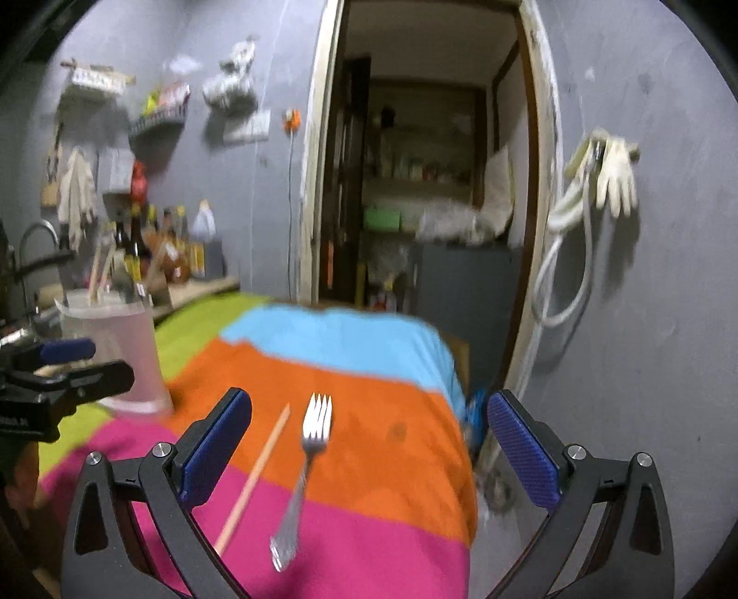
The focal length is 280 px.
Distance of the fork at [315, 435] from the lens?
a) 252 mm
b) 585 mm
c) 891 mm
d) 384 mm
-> a
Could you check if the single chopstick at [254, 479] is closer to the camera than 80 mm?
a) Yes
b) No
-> b
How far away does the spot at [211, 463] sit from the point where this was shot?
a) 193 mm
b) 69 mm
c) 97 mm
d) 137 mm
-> b
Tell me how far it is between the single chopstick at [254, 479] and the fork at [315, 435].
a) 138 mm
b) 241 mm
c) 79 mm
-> c
